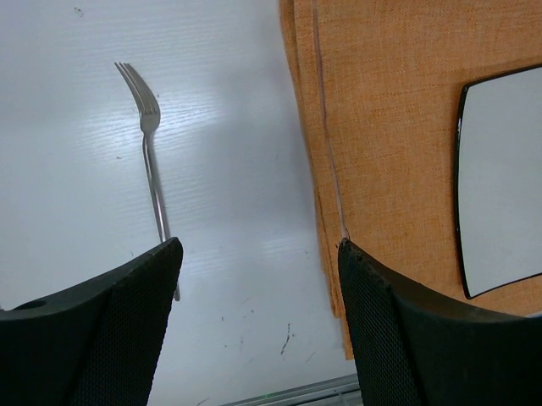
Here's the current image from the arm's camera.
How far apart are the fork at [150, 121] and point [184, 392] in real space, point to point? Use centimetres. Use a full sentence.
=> The segment joining the fork at [150, 121] and point [184, 392] has a length of 29.4 centimetres.
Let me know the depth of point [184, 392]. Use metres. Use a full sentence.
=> Point [184, 392] appears at a camera distance of 0.368 metres.
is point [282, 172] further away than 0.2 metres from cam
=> Yes.
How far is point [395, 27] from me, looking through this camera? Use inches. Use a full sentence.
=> Looking through the camera, point [395, 27] is about 10.2 inches away.
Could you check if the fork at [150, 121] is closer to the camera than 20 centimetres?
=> No.
